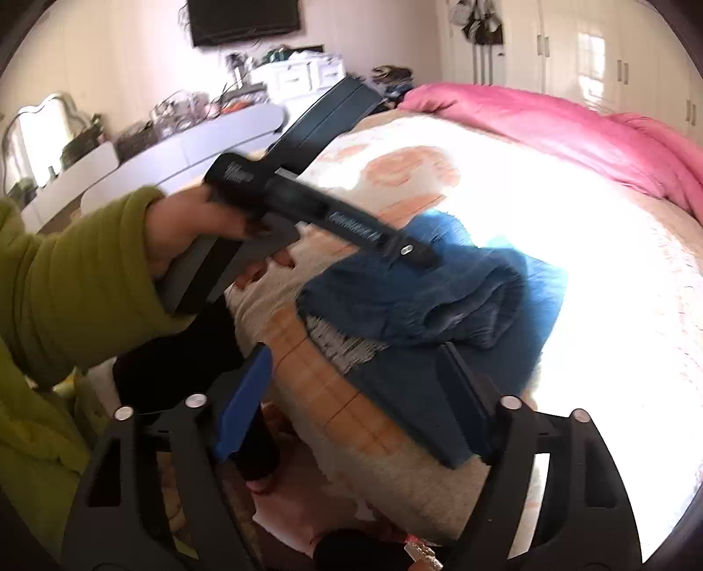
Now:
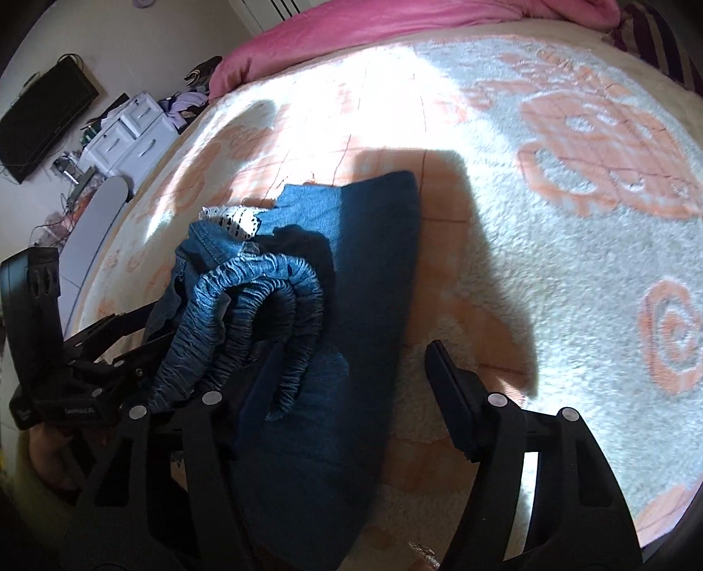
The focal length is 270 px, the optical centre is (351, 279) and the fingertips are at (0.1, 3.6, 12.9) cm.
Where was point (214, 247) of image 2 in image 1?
[451, 250]
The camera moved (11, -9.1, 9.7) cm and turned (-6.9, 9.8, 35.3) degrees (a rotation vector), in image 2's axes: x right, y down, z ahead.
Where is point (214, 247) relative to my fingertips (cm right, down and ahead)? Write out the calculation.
In image 1: (451, 250)
Lens distortion: too large to triangulate
Depth by eye ≈ 15.9 cm
Right of the camera ≈ -8.9 cm
Down from the camera ≈ -2.1 cm
From the fingertips = (right, down, depth) − fingertips = (-8.9, -2.1, 15.9) − (0.1, 3.6, 12.9) = (-9.0, -5.7, 3.0) cm
Is that point where the fingertips would close? no
